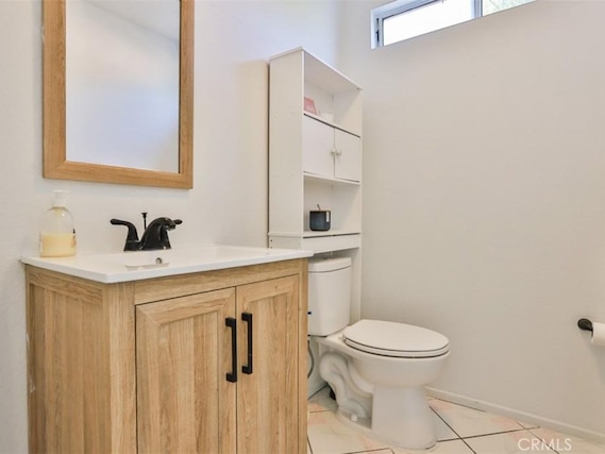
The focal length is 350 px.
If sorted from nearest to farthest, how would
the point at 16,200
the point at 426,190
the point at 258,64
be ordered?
the point at 16,200, the point at 258,64, the point at 426,190

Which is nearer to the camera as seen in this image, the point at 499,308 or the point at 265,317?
the point at 265,317

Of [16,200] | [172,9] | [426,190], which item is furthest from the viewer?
[426,190]

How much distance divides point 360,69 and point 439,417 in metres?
2.01

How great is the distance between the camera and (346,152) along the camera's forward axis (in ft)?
6.25

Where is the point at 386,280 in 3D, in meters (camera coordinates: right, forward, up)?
(0.50, 2.07, -0.32)

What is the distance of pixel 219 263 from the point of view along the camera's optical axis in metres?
0.89

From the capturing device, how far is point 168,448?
81 cm

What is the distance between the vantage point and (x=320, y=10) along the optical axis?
6.66 ft

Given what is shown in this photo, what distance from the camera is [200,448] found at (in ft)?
2.88

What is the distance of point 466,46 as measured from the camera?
1.82 m

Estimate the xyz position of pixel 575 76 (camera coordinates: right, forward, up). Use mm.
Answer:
(1230, 1562, 679)

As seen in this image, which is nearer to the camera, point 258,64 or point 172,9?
point 172,9

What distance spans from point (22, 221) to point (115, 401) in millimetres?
556

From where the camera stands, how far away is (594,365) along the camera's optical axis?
1.54 metres

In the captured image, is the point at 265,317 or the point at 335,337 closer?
the point at 265,317

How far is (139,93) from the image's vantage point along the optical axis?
3.83 feet

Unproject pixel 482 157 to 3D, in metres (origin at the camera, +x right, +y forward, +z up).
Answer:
(0.92, 1.78, 0.35)

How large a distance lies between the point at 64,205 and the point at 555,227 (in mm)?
1937

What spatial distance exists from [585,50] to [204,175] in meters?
1.75

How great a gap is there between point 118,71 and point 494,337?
1999 mm

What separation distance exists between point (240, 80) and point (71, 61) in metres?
0.67

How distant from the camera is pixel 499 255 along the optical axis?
1.75 metres
